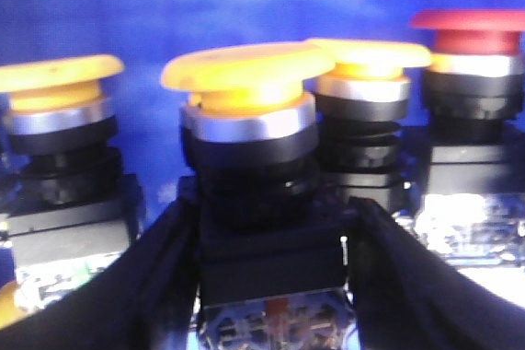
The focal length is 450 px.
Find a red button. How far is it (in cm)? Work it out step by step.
Position in the image: (467, 30)
Endpoints: (481, 9), (481, 53)
Apparent size = 53 - 9 = 44 px
Real size ~ 1.2 cm
Depth = focal length * real size / apparent size = 450 * 1.2 / 44 = 12.3 cm
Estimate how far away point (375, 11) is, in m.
0.149
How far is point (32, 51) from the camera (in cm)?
14.5
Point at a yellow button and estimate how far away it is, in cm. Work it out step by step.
Position in the image: (44, 86)
Endpoints: (47, 61), (52, 109)
Apparent size = sqrt((52 - 47)**2 + (109 - 61)**2) = 48 px
Real size ~ 1.2 cm
Depth = focal length * real size / apparent size = 450 * 1.2 / 48 = 11.2 cm
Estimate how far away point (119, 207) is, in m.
0.126
